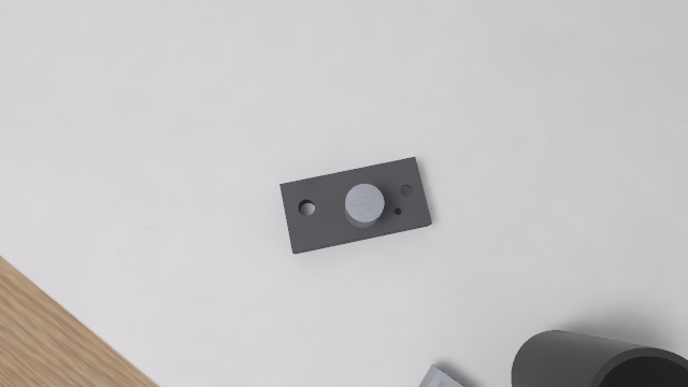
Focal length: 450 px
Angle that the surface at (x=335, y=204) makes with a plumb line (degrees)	90 degrees
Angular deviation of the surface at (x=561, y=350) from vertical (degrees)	1 degree
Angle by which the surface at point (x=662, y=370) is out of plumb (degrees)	0 degrees
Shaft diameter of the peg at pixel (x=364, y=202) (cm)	2.7 centimetres
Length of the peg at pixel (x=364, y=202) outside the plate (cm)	3.2 centimetres
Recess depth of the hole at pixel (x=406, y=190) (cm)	0.4 centimetres
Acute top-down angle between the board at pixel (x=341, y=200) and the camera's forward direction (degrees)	76 degrees
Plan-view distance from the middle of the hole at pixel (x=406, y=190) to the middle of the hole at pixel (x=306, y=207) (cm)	7.9 centimetres
